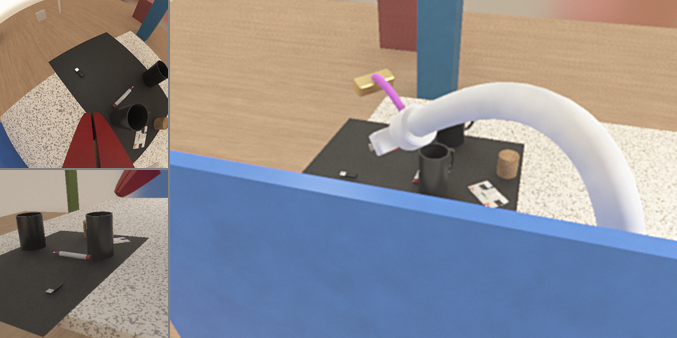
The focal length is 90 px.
The direct distance between the mug at (x=155, y=74) and the cylinder at (x=161, y=123) works out to 183 mm.
The card at (x=140, y=138) has a depth from the camera of 237 mm.
Of the spot at pixel (x=144, y=51) and the cylinder at (x=161, y=123), the one nearer the lens is the cylinder at (x=161, y=123).
The vector from the marker at (x=122, y=98) to the USB stick at (x=79, y=72) has a length of 168 mm.
From the look of it, the mug at (x=155, y=74) is 248 mm from the camera.
The USB stick at (x=79, y=72) lies at roughly 307 mm from the camera.
